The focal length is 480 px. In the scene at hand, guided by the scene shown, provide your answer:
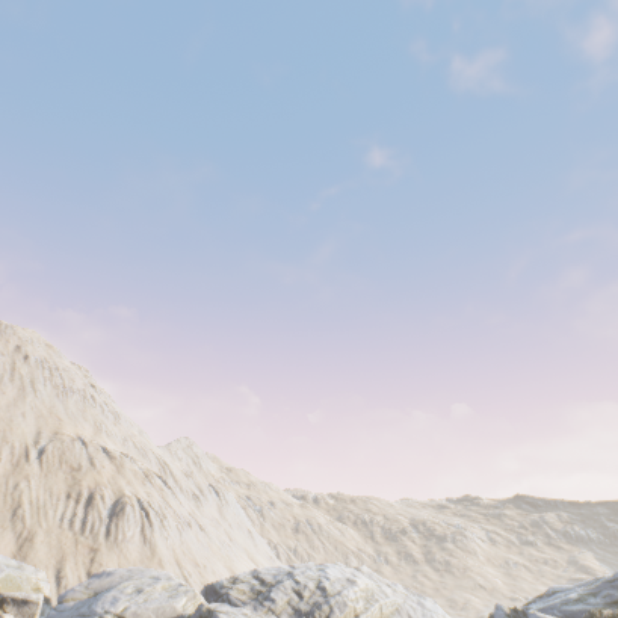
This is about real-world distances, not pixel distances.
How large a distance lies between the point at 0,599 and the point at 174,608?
33.2 ft

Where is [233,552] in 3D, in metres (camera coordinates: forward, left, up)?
(71.70, 11.66, -37.54)

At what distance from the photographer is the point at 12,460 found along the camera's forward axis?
59.0 metres

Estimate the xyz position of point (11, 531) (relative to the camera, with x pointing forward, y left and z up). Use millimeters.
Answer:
(47835, 30665, -23068)

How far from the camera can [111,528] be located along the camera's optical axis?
53.1m

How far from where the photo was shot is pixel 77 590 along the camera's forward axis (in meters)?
31.4

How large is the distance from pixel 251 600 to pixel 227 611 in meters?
4.03

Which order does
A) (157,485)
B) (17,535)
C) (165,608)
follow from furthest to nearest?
(157,485), (17,535), (165,608)

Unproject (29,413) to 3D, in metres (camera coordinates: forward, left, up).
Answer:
(71.92, 42.69, -16.26)

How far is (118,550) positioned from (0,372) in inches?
1645

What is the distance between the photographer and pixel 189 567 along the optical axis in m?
54.3

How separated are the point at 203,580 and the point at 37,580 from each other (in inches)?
1022

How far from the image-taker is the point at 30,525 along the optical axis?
162ft

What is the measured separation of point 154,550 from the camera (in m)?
53.2

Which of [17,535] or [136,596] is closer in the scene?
[136,596]

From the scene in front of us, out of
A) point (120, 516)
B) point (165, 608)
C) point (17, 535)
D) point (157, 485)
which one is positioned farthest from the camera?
point (157, 485)

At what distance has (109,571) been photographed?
33.5 m

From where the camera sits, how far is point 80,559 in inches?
1861

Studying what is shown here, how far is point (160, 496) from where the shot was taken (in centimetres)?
6723

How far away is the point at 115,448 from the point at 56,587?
117 ft

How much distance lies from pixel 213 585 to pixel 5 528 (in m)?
29.1

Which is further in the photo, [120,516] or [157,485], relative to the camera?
[157,485]
